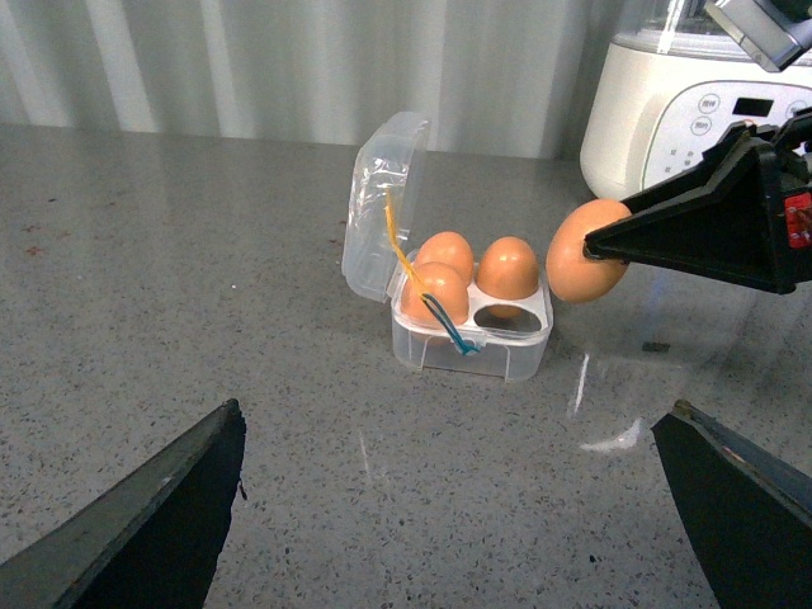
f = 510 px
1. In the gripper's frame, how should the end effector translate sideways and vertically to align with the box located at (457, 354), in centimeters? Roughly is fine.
right by 2; down by 10
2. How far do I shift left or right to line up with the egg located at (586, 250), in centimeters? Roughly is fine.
right by 9
